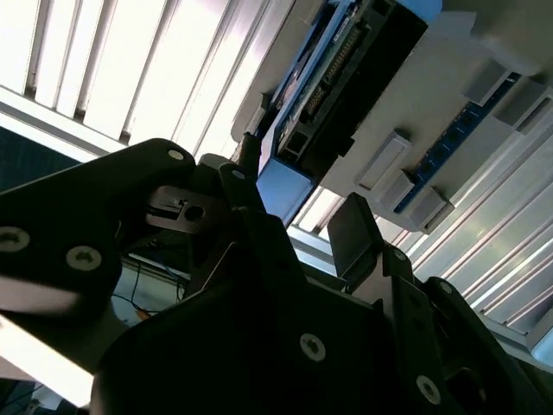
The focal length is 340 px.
What's the distance from my viewpoint to pixel (x=469, y=253)?
a: 0.915 metres
b: 0.359 metres
c: 0.573 metres
Answer:
b
In this image, which is closer: pixel (x=469, y=239) or pixel (x=316, y=368)?
a: pixel (x=469, y=239)
b: pixel (x=316, y=368)
Answer:
b
How far off is pixel (x=428, y=41) from whoever took this picture?
a: 0.249 metres
b: 0.471 metres
Answer:
a
